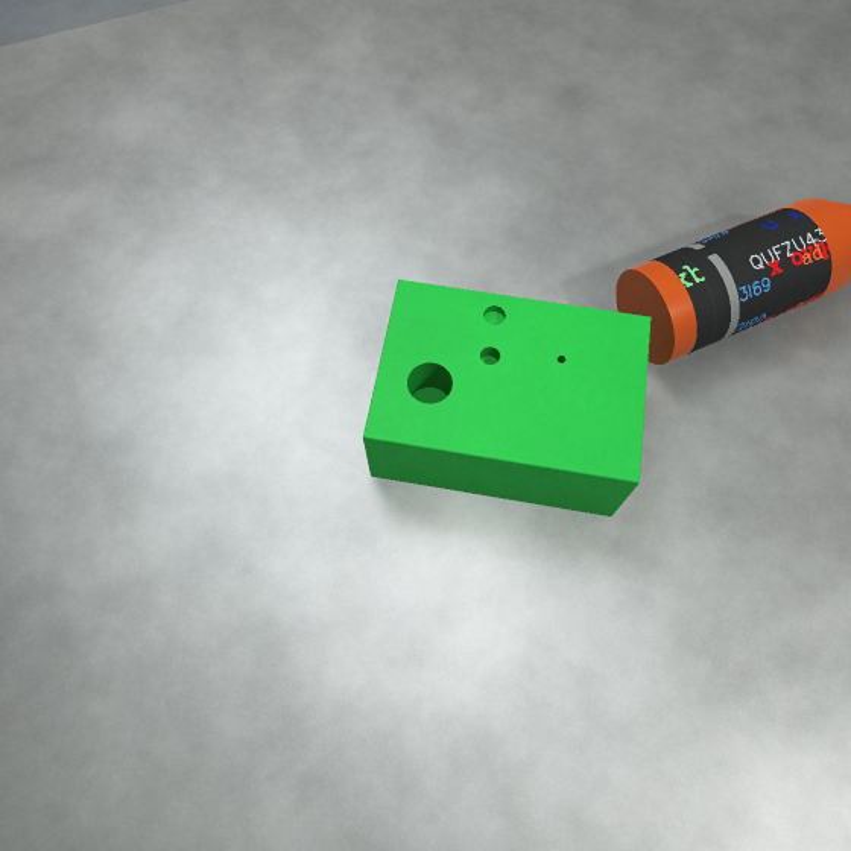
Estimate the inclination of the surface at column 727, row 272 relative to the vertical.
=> ~79°
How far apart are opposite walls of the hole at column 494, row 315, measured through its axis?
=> ~12 mm
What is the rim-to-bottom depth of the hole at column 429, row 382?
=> ~31 mm
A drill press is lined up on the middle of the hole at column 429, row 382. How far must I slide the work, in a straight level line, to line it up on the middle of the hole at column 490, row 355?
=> ~37 mm
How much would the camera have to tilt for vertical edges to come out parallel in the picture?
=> ~67°
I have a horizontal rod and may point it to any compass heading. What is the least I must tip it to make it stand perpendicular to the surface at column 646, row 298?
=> ~0°
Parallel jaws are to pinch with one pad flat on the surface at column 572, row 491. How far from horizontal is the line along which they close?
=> ~0°
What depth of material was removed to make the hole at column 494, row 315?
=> ~6 mm
